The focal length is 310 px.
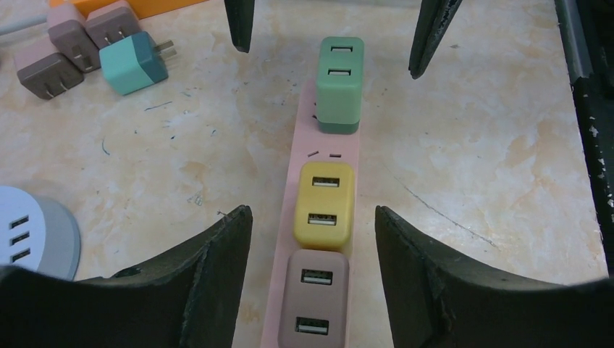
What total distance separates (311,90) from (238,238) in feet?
0.455

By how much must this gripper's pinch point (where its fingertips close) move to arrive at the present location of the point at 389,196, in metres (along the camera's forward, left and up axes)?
(0.066, -0.054, 0.004)

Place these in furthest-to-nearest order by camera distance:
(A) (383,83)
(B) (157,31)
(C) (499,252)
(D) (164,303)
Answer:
(B) (157,31), (A) (383,83), (C) (499,252), (D) (164,303)

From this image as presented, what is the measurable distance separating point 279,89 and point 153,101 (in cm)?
11.2

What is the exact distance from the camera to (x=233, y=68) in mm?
280

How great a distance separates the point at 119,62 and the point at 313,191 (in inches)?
8.85

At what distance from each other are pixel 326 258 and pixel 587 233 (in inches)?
7.01

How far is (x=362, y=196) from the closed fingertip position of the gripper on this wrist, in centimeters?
7.7

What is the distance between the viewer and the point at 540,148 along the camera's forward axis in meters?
0.219

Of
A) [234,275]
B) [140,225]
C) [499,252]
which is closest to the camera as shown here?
[234,275]

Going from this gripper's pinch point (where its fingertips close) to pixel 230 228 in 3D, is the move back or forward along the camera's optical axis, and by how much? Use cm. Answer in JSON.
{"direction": "back", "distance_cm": 3.7}

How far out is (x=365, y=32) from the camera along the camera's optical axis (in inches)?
11.13

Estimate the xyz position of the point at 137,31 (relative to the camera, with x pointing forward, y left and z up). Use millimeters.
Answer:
(287, 161, 132)

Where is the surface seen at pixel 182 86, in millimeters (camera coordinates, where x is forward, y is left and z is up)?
(276, 115, 77)

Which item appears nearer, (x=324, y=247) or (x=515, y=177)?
(x=324, y=247)

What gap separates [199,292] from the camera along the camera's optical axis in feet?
0.264

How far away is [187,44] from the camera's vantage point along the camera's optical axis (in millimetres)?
299

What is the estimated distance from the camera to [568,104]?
0.761ft

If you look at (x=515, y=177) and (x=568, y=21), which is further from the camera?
(x=568, y=21)

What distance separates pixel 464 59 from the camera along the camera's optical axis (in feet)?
0.851

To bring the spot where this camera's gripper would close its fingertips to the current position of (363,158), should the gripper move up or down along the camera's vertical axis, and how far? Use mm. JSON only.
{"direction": "up", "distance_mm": 31}

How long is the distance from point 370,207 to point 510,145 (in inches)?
4.41

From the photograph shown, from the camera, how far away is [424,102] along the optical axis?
0.245 metres

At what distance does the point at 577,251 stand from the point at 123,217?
0.303 m

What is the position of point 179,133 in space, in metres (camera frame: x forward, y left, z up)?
(0.255, 0.109, 0.033)

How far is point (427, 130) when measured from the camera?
23.4 centimetres
